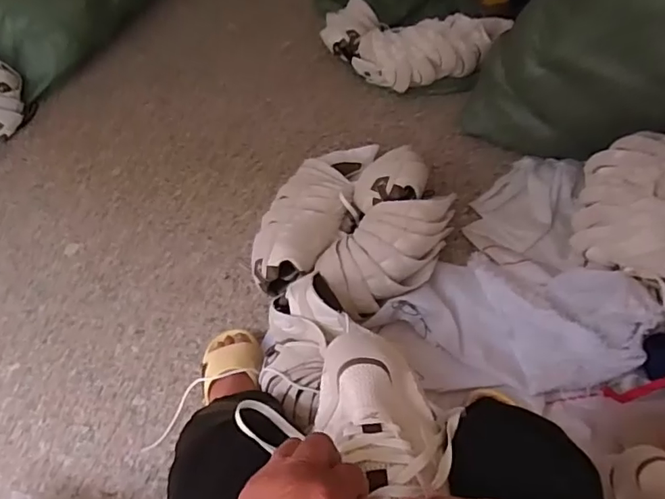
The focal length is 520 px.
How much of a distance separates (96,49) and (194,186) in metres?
0.62

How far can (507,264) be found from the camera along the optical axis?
1.05 metres

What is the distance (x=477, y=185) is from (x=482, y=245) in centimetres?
16.5

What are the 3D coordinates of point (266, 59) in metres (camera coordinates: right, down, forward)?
(-0.203, -0.581, 1.584)

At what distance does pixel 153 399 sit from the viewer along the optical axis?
0.89 meters

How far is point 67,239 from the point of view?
3.682 feet

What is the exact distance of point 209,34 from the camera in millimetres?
1624

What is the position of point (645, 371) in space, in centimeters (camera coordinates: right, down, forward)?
(50.3, 19.6, 86.6)

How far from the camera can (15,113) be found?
131.9cm

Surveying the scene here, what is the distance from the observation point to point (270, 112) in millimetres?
1414

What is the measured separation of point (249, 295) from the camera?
103.0cm

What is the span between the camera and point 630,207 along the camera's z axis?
93.8 centimetres

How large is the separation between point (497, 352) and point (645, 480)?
312 millimetres

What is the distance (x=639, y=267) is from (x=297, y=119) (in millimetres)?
871

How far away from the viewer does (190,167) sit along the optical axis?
1.26m

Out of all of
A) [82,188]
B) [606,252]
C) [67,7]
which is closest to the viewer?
[606,252]

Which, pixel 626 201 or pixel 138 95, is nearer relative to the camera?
pixel 626 201

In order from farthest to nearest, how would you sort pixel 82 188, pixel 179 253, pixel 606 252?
pixel 82 188 → pixel 179 253 → pixel 606 252

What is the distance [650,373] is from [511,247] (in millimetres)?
346

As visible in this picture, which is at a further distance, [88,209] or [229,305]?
[88,209]

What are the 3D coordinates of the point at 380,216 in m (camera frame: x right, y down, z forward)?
(0.089, -0.063, 0.981)

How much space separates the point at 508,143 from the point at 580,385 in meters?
0.64

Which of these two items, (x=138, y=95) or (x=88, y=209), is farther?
(x=138, y=95)
